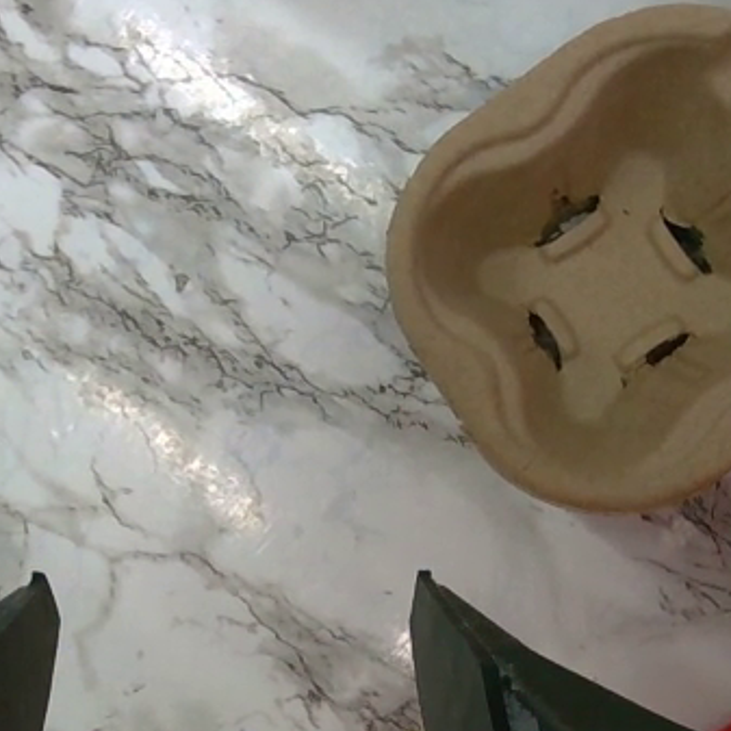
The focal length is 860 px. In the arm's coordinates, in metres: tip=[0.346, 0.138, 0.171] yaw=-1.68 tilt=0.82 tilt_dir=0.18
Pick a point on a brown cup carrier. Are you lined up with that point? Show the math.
Brown cup carrier: pixel (667, 246)
Where the gripper would land if it went straight down: (381, 509)
Error right in the picture ≈ 0.085 m
Error up in the picture ≈ 0.078 m
Picture right, in the arm's axes = (cos(yaw), sin(yaw)) = (cos(-1.68), sin(-1.68)) = (-0.109, -0.994)
Picture up, in the arm's axes = (-sin(yaw), cos(yaw)) = (0.994, -0.109)
Move = error right × picture right + error up × picture up = 0.085 × (-0.109, -0.994) + 0.078 × (0.994, -0.109) = (0.068, -0.093) m
Goal = tip + move = (0.346, 0.138) + (0.068, -0.093) = (0.414, 0.045) m
Length of the move = √(0.068² + (-0.093)²) = 0.115 m
Lined up (within 0.02 m)? 0.115 ≥ 0.02, so no
